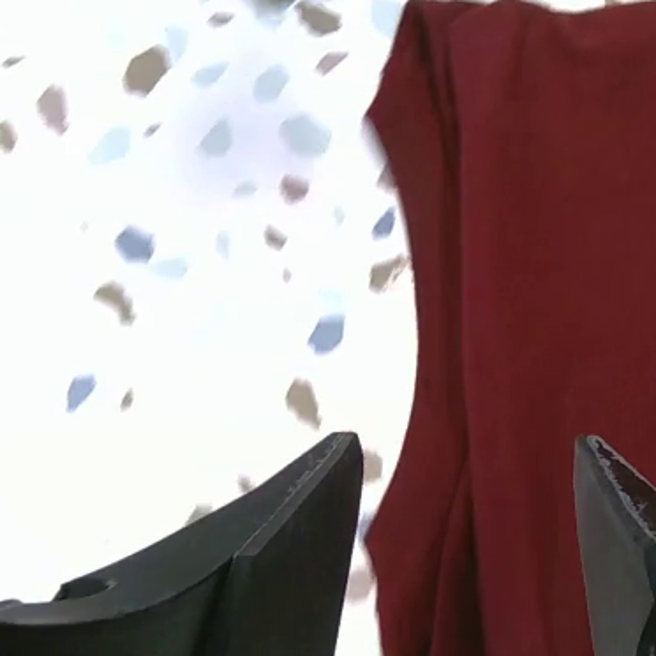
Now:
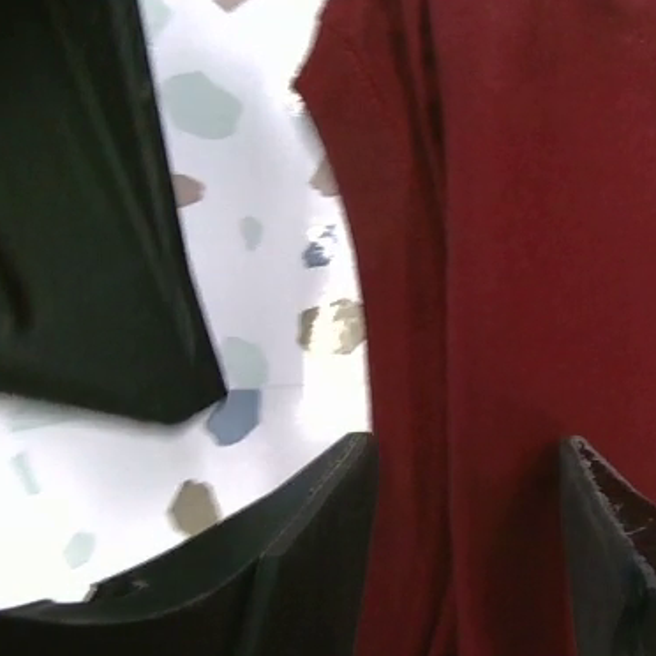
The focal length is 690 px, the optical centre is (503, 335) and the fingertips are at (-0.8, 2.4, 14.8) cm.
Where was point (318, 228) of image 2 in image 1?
[382, 210]
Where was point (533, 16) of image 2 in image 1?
[517, 63]
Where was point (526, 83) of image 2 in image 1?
[513, 108]
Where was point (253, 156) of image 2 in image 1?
[339, 165]
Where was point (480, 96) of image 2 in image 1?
[484, 120]
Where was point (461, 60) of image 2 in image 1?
[473, 93]
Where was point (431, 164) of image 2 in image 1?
[454, 168]
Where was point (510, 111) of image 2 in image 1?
[507, 124]
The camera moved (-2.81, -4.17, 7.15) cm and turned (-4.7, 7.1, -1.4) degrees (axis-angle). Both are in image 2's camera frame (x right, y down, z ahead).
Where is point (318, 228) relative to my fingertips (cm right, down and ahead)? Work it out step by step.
In image 1: (382, 210)
Lens distortion: small
Corrected for the turn = (382, 210) rotated by (4.7, -7.1, 1.4) degrees = (292, 142)
Shift in y = 142 - 228 = -86 px
Pixels from centre = 142 - 335 = -193 px
Depth = (focal length · move down - pixels from centre · move ahead) / shift = (690 · (-4.17) - (-193) · 7.15) / (-86) = (-2877.3 - (-1379.95)) / (-86) = -1497.35 / (-86) = 17.4 cm
Right of the camera = (x - centre x) · depth / focal length = (318 - 503) · 17.4 / 690 = -4.7 cm
Down from the camera = (y - centre y) · depth / focal length = (228 - 335) · 17.4 / 690 = -2.7 cm
Offset = (right, down, depth) - fingertips = (-4.7, -2.7, 17.4) - (-0.8, 2.4, 14.8) = (-3.9, -5.1, 2.6) cm
Between the fingers? no
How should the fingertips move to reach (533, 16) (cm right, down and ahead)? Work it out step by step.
In image 1: (517, 63)
Lens distortion: small
Corrected for the turn = (517, 63) rotated by (4.7, -7.1, 1.4) degrees = (438, -7)
Shift in x = 438 - 533 = -95 px
Pixels from centre = 438 - 503 = -65 px
Depth = (focal length · move right - pixels from centre · move ahead) / shift = (690 · (-2.81) - (-65) · 7.15) / (-95) = (-1938.9 - (-464.75)) / (-95) = -1474.15 / (-95) = 15.5 cm
Right of the camera = (x - centre x) · depth / focal length = (533 - 503) · 15.5 / 690 = 0.7 cm
Down from the camera = (y - centre y) · depth / focal length = (16 - 335) · 15.5 / 690 = -7.2 cm
Offset = (right, down, depth) - fingertips = (0.7, -7.2, 15.5) - (-0.8, 2.4, 14.8) = (1.5, -9.6, 0.7) cm
Between the fingers? no
